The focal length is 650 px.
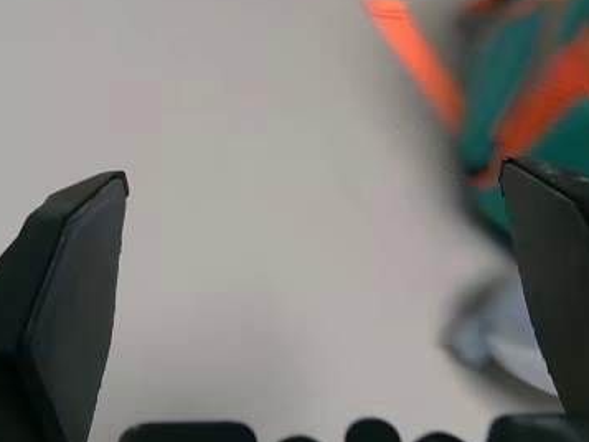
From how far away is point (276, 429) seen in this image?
23.5 centimetres

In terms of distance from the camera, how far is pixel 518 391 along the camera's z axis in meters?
0.285

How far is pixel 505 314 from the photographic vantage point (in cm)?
26.4

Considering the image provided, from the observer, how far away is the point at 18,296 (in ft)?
0.303

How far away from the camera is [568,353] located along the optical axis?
10.2cm

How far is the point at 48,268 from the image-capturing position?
0.097m

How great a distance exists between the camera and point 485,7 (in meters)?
0.452

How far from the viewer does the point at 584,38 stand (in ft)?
0.838
